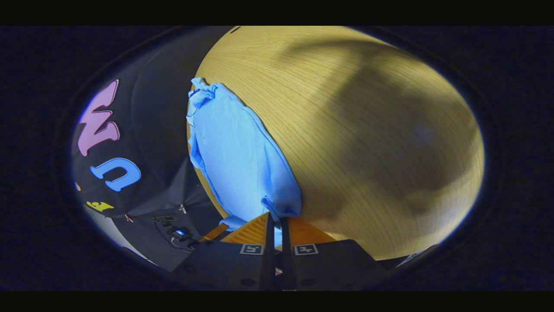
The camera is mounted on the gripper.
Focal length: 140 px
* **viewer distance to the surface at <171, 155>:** 66.8 centimetres.
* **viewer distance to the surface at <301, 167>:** 12.5 centimetres.
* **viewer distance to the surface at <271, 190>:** 15.2 centimetres.
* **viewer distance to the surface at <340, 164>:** 9.6 centimetres.
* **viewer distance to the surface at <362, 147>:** 8.0 centimetres.
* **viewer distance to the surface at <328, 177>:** 10.7 centimetres.
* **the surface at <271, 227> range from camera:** 10.8 centimetres.
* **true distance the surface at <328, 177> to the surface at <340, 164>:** 1.8 centimetres.
